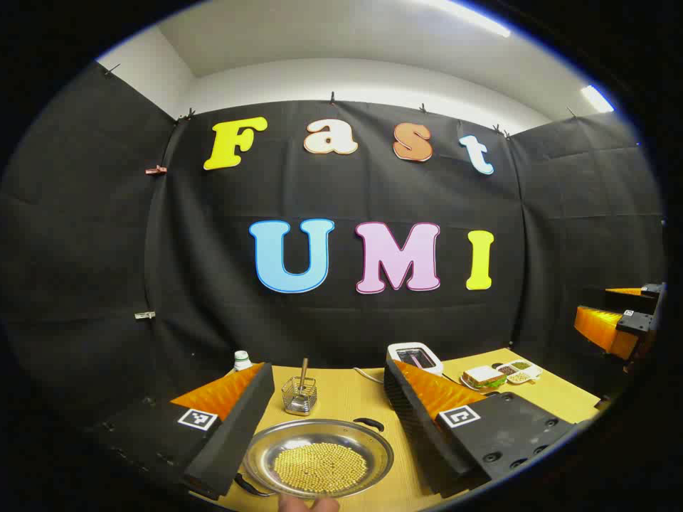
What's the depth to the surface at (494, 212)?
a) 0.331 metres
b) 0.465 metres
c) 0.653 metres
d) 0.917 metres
d) 0.917 metres
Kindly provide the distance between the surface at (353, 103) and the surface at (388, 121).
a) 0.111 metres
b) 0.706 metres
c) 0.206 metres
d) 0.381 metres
c) 0.206 metres
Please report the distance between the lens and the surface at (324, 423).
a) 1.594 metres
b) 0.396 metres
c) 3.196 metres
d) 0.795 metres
b) 0.396 metres
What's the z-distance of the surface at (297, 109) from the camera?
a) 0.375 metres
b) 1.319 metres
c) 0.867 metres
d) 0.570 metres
c) 0.867 metres
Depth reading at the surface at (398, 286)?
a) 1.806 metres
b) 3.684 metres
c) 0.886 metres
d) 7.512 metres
c) 0.886 metres
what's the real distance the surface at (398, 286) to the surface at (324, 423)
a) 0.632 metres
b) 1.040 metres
a) 0.632 metres
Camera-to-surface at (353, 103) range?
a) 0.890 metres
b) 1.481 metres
a) 0.890 metres
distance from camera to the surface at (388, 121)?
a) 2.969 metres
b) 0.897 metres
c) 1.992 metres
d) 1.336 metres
b) 0.897 metres
